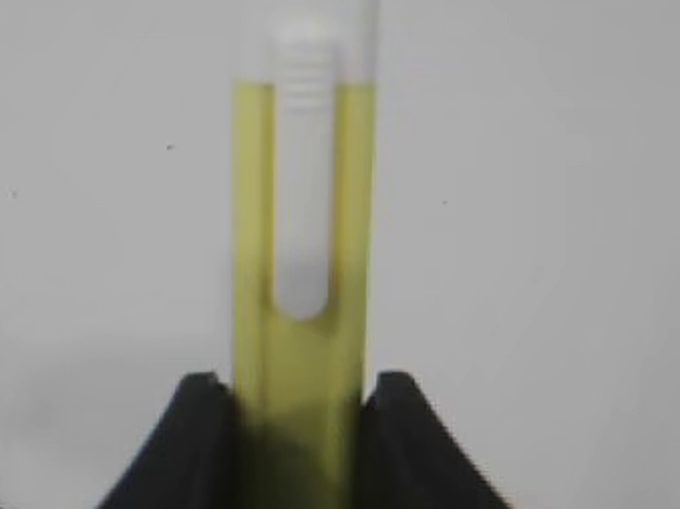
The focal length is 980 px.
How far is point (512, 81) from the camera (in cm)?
47.6
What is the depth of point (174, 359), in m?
0.335
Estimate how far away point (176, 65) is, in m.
0.462
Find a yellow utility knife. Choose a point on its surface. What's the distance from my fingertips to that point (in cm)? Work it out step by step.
Where the fingertips would meet: at (290, 402), depth ≈ 12.1 cm
Yellow utility knife: at (306, 91), depth ≈ 9.8 cm
Ahead = object depth - fingertip depth = 9.8 - 12.1 = -2.3 cm
Right of the fingertips ≈ 0.2 cm
Down from the fingertips ≈ -3.6 cm
Straight-line distance = √(ahead² + right² + down²) = √((-2.3)² + 0.2² + (-3.6)²) = 4.3 cm
